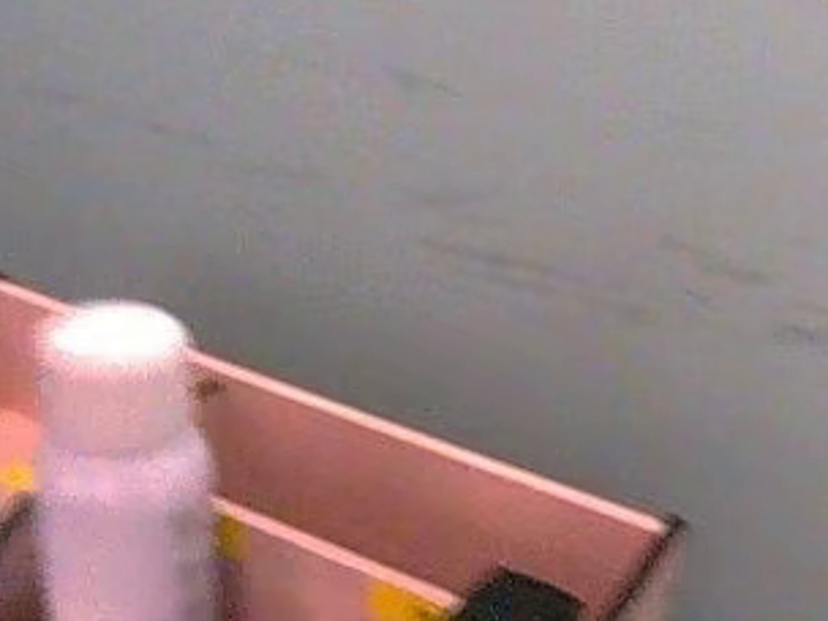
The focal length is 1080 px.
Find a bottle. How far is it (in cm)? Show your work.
Pixel: (123, 464)
Edges: (39, 510), (211, 510)
Size in pixels = 211 - 39 = 172 px
Actual size ~ 4.1 cm
Distance from the camera = focal length * actual size / size in pixels = 1080 * 4.1 / 172 = 25.7 cm
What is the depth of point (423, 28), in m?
0.381
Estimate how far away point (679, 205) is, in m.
0.374
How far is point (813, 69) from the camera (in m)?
0.337
